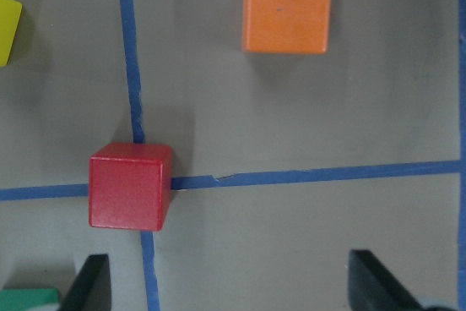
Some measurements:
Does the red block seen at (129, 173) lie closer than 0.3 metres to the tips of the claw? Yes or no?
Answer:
yes
